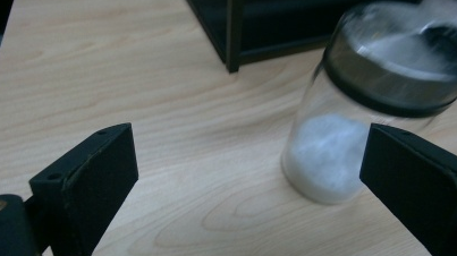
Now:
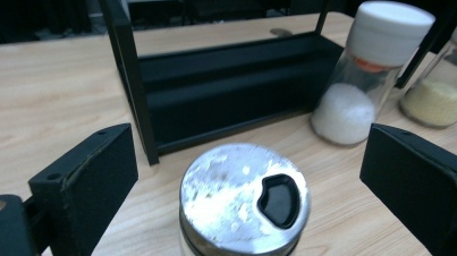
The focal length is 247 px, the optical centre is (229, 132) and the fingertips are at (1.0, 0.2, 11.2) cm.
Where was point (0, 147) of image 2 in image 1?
[85, 52]
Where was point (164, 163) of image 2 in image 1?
[244, 72]
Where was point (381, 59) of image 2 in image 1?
out of view
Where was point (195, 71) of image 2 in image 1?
out of view
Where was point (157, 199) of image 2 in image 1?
[241, 102]
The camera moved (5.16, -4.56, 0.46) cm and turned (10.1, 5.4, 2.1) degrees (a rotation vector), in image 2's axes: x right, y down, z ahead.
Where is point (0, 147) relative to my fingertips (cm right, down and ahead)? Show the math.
Match in image 1: (85, 52)
Lens distortion: small
Corrected for the turn = (85, 52) rotated by (-10.1, -5.4, -2.1) degrees = (56, 100)
Parallax in x = 56 − 0 = 56 px
Pixels from centre = 56 − 229 = -173 px
Depth = (focal length × move right − pixels from centre × move ahead) / parallax = (247 × 5.16 − (-173) × 0.46) / 56 = (1274.52 − (-79.58)) / 56 = 1354.1 / 56 = 24.2 cm
Right of the camera ≈ -22.7 cm
Down from the camera ≈ 1.5 cm
Offset = (right, down, depth) − fingertips = (-22.7, 1.5, 24.2) − (1.0, 0.2, 11.2) = (-23.7, 1.3, 13.0) cm
Would the fingertips close on that exact spot? no
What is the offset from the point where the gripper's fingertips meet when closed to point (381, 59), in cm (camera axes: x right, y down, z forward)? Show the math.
Match in image 1: out of view, so can't triangulate
Depth by eye ≈ 22.7 cm
Right of the camera ≈ 14.1 cm
Down from the camera ≈ -6.8 cm
Offset = (right, down, depth) − fingertips = (14.1, -6.8, 22.7) − (1.0, 0.2, 11.2) = (13.1, -7.0, 11.5) cm
Would the fingertips close on that exact spot? no
